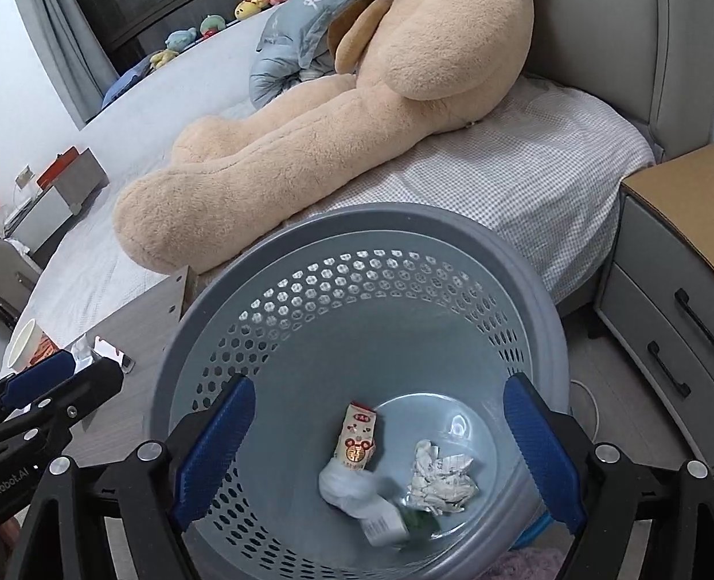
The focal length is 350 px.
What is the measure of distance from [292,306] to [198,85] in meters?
1.658

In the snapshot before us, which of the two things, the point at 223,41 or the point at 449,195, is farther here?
the point at 223,41

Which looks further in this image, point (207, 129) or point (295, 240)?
point (207, 129)

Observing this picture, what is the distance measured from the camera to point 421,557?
266mm

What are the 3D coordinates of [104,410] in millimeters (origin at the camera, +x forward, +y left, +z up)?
(261, 246, -114)

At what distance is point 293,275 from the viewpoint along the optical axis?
0.955ft

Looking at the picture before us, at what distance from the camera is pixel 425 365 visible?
0.363 m

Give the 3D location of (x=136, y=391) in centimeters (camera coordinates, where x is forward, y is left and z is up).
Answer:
(26.1, 19.9, -8.9)

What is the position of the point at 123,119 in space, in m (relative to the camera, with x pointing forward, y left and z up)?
(1.374, 1.229, 0.879)

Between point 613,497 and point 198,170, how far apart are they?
0.552 meters

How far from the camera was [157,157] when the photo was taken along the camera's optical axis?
135.4 centimetres

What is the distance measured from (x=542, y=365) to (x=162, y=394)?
0.238 m

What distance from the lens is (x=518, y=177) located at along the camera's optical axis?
0.440 metres

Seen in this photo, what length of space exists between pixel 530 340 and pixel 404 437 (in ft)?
0.898

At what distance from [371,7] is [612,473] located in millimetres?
775

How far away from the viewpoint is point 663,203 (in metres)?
0.356

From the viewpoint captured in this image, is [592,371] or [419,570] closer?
[419,570]

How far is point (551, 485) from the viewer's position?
0.225ft

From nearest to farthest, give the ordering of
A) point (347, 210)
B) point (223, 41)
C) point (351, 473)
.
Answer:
point (347, 210)
point (351, 473)
point (223, 41)

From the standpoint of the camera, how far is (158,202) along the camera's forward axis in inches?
16.06

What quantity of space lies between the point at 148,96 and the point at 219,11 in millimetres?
677

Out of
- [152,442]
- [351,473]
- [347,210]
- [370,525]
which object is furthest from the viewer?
[351,473]

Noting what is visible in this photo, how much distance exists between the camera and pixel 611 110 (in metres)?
0.468
